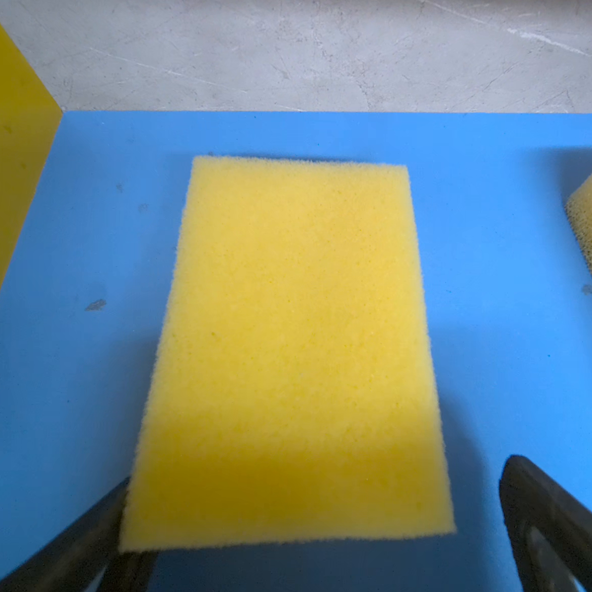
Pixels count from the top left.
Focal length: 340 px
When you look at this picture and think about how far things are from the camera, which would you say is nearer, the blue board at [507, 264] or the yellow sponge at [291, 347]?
the yellow sponge

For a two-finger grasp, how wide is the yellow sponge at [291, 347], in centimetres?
around 6.7 centimetres

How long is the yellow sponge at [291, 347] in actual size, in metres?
around 0.095 metres

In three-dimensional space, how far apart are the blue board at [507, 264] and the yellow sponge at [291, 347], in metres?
around 0.095 metres

